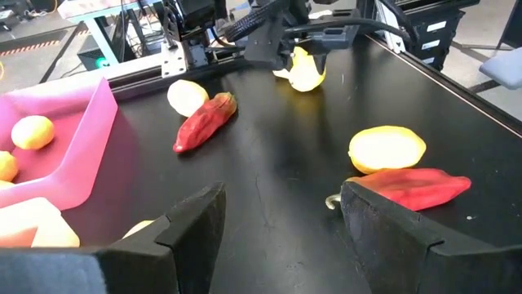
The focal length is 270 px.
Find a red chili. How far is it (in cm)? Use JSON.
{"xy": [216, 110], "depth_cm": 40.0}
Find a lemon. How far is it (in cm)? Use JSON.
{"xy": [387, 146], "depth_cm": 28.3}
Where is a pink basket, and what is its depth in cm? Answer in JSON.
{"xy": [68, 110], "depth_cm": 50.6}
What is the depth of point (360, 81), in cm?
44.5
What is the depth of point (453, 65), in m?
1.81
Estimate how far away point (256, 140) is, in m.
0.38
